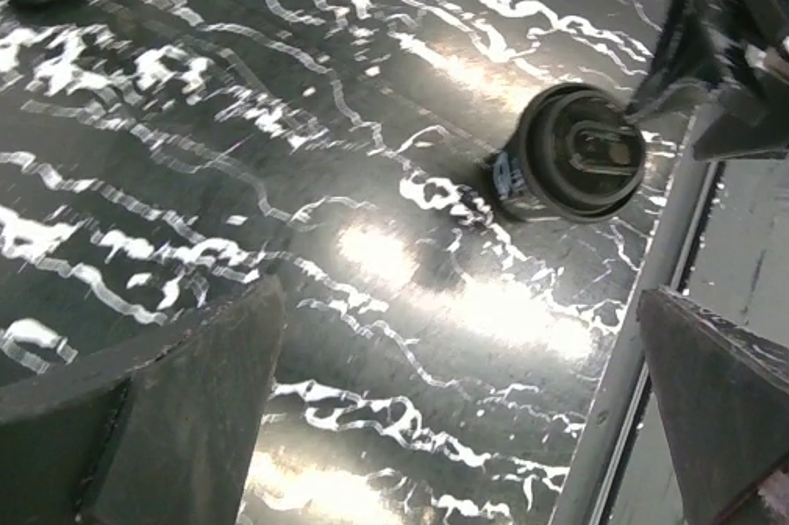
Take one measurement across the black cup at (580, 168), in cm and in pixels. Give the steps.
True span ≈ 8.1 cm
Edge pixels: (517, 126), (627, 200)
Span in the image = √((627 - 517)² + (200 - 126)²) = 133 px
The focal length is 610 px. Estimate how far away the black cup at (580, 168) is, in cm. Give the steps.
Distance from the camera = focal length × true span / span in the image = 610 × 8.1 / 133 = 37.2 cm
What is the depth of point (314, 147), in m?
0.426
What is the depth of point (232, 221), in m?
0.403
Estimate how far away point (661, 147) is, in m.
0.514
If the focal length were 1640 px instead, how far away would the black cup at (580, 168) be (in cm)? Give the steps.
Distance from the camera = focal length × true span / span in the image = 1640 × 8.1 / 133 = 99.9 cm
